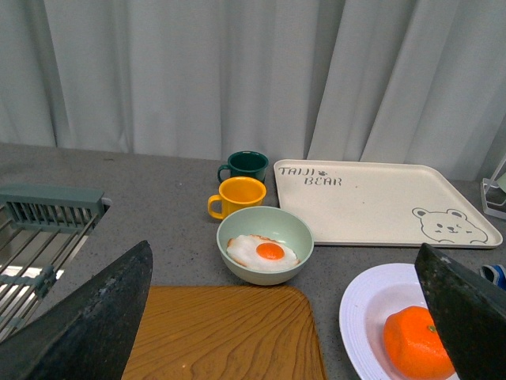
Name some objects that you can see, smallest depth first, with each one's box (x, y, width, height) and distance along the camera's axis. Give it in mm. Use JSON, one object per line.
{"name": "brown wooden board", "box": [123, 286, 204, 94], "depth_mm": 361}
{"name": "white plate", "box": [339, 264, 88, 116], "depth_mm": 408}
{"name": "fried egg", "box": [227, 235, 73, 37], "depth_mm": 452}
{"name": "light green bowl", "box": [217, 206, 97, 80], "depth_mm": 490}
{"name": "yellow mug", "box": [208, 177, 58, 42], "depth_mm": 538}
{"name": "cream bear tray", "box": [274, 160, 229, 89], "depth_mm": 609}
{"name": "metal dish rack", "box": [0, 184, 108, 157], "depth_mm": 609}
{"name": "dark green mug", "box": [217, 151, 52, 32], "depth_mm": 625}

